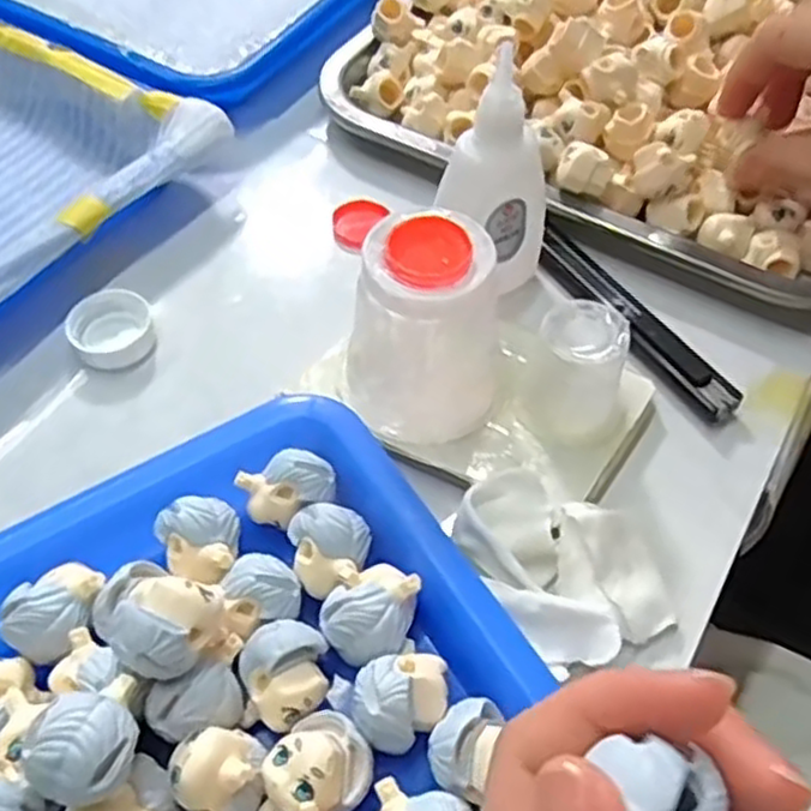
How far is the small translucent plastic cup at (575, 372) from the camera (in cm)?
27.2
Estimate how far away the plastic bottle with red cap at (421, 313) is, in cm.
26.7
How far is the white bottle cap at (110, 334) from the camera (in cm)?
31.0
